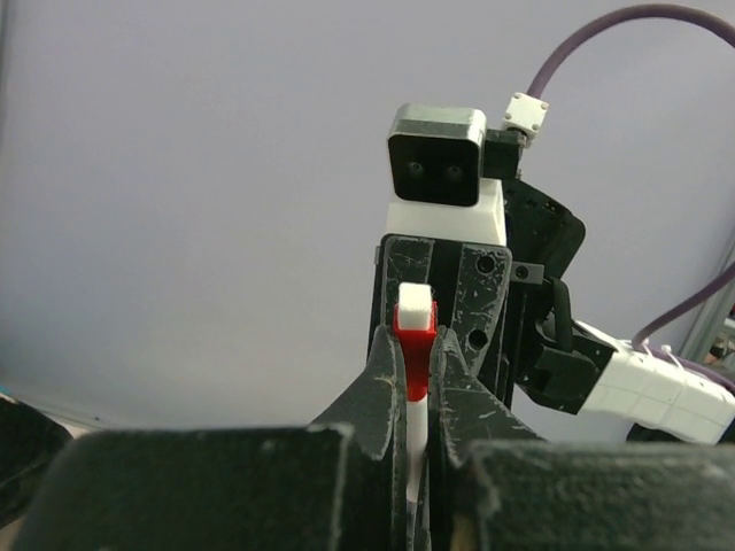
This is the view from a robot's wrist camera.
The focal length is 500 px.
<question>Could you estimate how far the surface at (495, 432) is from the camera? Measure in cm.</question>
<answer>7.3 cm.</answer>
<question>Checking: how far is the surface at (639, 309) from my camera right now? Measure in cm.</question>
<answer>It's roughly 66.0 cm from the lens.</answer>
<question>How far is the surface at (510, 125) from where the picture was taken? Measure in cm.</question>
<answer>22.5 cm or so.</answer>
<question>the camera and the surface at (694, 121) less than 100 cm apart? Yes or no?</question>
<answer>Yes.</answer>
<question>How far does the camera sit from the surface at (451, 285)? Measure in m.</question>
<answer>0.212 m, roughly.</answer>
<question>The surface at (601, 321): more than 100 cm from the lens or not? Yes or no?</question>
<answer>No.</answer>
